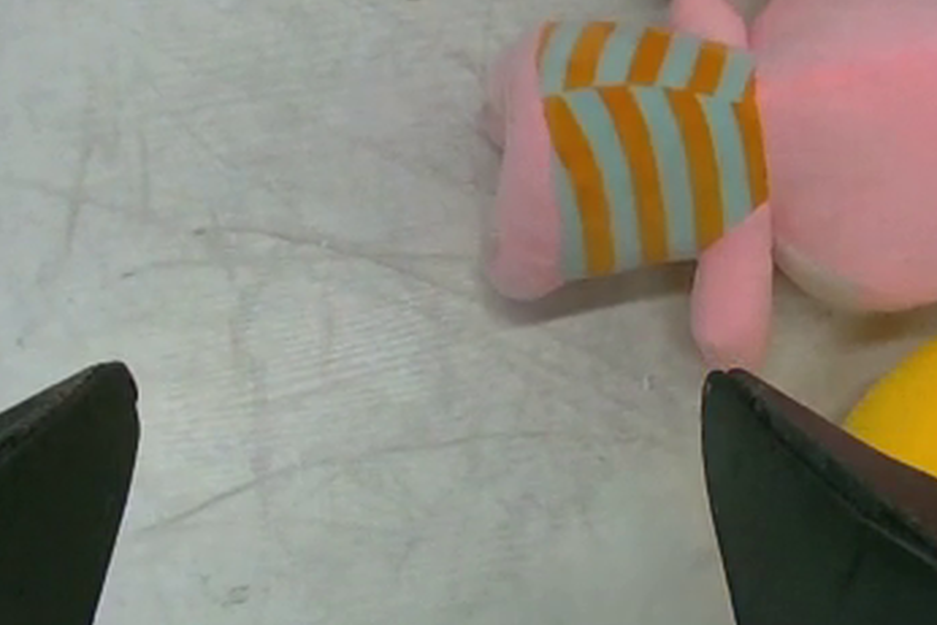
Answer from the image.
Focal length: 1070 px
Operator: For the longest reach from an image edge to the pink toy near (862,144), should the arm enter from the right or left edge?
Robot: left
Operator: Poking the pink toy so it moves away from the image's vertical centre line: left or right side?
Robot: left
